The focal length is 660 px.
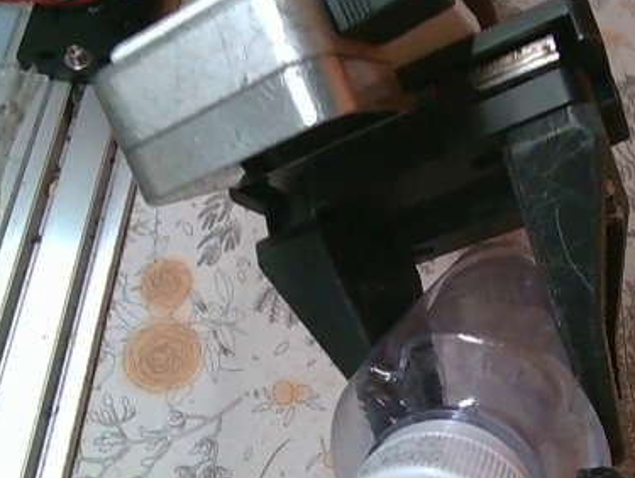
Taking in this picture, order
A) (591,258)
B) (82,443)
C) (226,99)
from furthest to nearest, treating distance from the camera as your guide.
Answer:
(82,443) → (591,258) → (226,99)

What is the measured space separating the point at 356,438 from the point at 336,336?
40mm

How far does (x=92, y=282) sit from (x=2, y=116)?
0.389ft

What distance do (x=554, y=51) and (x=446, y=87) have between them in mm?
25

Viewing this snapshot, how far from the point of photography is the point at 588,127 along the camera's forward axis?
133mm

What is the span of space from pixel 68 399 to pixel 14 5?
0.836 feet

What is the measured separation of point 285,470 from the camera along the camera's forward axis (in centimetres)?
32.4

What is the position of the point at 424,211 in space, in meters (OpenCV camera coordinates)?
(0.029, -0.008, 0.179)

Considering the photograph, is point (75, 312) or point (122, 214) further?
point (122, 214)

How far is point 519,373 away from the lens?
0.380ft

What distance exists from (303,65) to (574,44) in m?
0.074

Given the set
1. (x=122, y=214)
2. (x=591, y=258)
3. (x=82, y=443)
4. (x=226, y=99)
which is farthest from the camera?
(x=122, y=214)

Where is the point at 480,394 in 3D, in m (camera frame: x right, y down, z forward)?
(0.029, 0.027, 0.112)

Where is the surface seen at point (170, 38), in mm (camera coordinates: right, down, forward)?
(-22, -31, 106)

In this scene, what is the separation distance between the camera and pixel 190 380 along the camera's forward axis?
0.344m

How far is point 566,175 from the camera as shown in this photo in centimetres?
13.6

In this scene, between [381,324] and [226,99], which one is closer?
[226,99]

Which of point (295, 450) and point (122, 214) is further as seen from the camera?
point (122, 214)

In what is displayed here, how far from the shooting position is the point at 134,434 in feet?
1.085

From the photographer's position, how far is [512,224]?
0.187m

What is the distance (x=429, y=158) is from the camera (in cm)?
15.4

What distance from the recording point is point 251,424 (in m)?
0.334

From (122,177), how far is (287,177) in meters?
0.244
